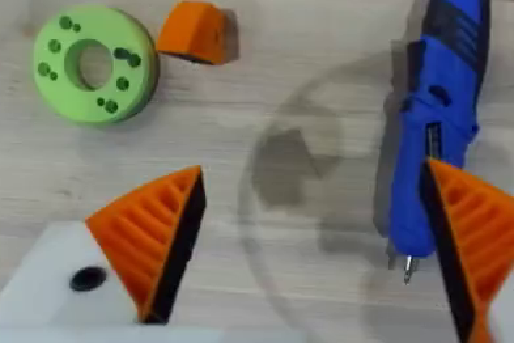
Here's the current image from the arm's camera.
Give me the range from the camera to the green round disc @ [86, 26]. Approximately 34.7 cm.
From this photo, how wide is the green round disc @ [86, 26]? Approximately 9.1 cm.
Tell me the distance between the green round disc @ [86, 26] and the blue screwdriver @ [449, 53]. Approximately 25.7 cm.
